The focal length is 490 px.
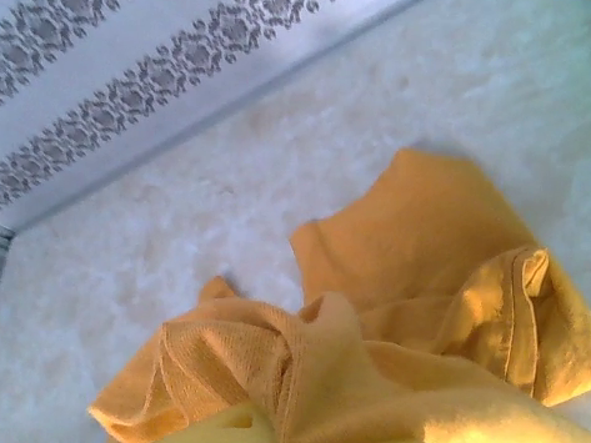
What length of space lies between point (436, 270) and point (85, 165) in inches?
23.58

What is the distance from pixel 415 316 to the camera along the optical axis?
1.151ft

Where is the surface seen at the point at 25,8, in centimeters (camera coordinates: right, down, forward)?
(-30.2, -23.9, 53.9)

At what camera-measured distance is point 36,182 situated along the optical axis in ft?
2.60

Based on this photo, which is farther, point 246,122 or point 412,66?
point 246,122

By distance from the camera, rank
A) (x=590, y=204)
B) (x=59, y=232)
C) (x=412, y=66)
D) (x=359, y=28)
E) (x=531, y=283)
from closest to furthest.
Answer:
(x=531, y=283) → (x=590, y=204) → (x=412, y=66) → (x=359, y=28) → (x=59, y=232)

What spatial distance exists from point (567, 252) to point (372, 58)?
0.952 ft

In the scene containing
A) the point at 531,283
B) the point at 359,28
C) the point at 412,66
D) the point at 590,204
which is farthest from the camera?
the point at 359,28

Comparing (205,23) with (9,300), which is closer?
(205,23)

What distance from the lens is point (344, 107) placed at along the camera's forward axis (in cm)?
51.8

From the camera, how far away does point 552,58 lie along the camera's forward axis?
406mm

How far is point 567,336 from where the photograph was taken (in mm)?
290

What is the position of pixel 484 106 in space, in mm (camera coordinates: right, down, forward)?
(159, -97, 423)

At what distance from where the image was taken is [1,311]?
2.516ft

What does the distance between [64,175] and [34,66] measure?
21.7 centimetres

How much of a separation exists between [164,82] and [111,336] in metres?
0.33

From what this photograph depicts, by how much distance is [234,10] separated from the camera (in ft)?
1.82

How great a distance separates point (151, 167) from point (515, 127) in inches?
18.65

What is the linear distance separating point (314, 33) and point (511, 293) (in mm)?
406

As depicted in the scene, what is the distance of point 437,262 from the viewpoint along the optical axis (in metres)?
0.37

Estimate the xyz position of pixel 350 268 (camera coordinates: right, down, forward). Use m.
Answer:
(0.046, 0.040, 0.416)

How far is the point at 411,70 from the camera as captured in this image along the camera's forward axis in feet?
1.60
